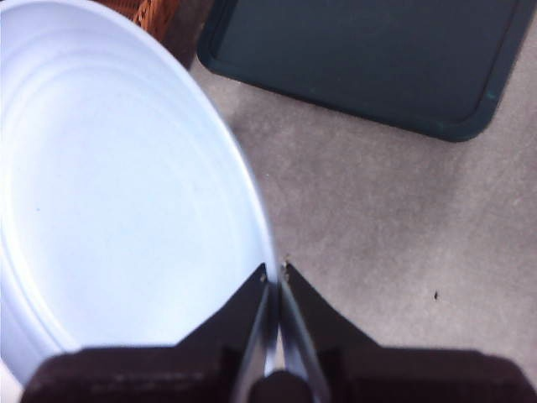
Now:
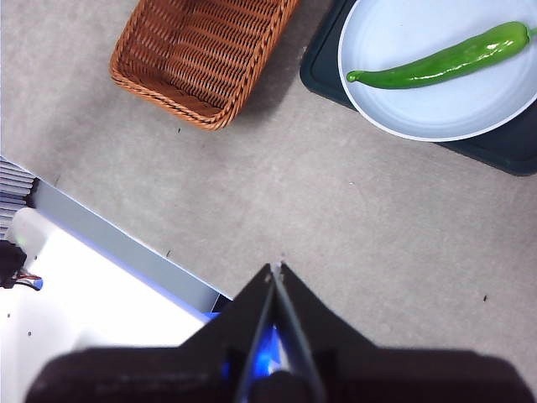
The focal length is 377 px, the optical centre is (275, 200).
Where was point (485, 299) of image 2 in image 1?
[436, 297]
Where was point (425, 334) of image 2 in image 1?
hidden
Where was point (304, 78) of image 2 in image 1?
[204, 58]
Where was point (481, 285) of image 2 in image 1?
[428, 279]
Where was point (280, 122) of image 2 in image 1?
hidden
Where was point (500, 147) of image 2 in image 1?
[430, 110]
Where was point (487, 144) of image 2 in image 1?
[415, 109]
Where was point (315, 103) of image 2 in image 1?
[219, 86]
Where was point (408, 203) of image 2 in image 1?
[333, 190]
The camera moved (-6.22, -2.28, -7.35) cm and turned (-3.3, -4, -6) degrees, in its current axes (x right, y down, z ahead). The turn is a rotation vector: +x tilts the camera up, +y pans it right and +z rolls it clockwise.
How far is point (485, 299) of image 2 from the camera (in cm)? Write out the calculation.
Same point in image 1: (436, 297)
Lens distortion: small
With the camera's turn undone = (436, 297) rotated by (3.3, 4, 6) degrees = (455, 295)
Parallax in x = 455 − 485 = -30 px
Pixels from centre = 455 − 275 = 180 px
Depth = (focal length × move right − pixels from centre × move ahead) / parallax = (377 × (-6.22) − 180 × (-7.35)) / (-30) = (-2344.94 − (-1323)) / (-30) = -1021.94 / (-30) = 34.1 cm
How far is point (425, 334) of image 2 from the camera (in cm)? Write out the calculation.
Same point in image 1: hidden, so can't triangulate
Depth ≈ 35.9 cm
